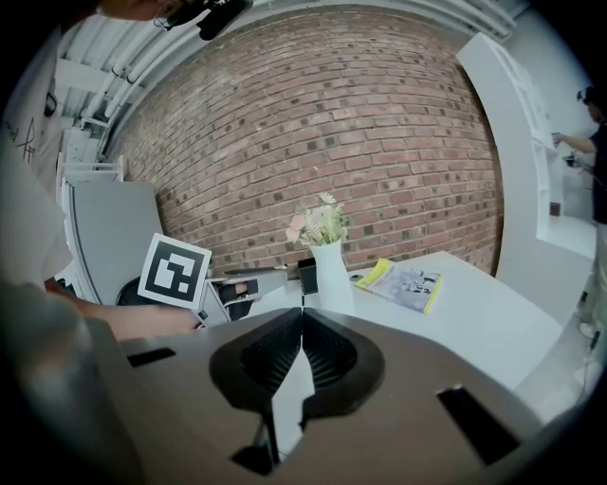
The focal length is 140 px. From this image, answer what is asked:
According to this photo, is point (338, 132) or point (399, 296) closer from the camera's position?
point (399, 296)

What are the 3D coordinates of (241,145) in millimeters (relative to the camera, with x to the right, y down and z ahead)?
(-299, -457, 565)

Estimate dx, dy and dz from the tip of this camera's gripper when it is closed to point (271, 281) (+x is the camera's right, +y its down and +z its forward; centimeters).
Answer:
(-3.7, -0.1, 7.7)

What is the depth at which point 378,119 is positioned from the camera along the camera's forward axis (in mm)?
468

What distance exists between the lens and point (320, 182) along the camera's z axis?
1.892 feet

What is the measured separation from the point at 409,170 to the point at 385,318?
606 millimetres

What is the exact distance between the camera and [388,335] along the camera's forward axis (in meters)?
0.062

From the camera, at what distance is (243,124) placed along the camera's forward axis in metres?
0.535

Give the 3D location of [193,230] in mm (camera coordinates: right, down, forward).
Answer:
(-654, -69, 711)

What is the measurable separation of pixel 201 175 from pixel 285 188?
0.481 m

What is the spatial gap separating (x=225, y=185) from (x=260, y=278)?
647 millimetres

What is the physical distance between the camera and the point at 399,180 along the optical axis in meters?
0.529

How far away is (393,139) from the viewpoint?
485 mm

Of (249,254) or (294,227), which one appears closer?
(294,227)

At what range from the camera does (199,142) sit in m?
0.574

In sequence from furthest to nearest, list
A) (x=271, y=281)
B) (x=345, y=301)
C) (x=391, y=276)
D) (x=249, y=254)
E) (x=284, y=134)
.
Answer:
(x=249, y=254)
(x=284, y=134)
(x=391, y=276)
(x=345, y=301)
(x=271, y=281)

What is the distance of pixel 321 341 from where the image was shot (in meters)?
0.082

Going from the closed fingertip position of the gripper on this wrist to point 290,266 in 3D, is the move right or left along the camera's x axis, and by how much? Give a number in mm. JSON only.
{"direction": "left", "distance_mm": 63}

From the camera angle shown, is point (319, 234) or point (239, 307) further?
point (319, 234)

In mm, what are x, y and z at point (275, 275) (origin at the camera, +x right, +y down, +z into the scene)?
(-40, 44, 189)

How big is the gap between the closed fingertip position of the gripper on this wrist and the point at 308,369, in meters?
0.271

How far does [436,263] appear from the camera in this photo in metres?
0.468

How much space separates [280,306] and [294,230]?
13.27 inches

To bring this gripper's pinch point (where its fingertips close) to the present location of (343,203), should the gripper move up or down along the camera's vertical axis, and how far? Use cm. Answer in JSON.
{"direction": "up", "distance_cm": 22.1}

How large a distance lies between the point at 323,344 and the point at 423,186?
75.6cm

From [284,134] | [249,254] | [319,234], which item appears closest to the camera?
[319,234]

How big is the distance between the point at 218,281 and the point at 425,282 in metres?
0.549
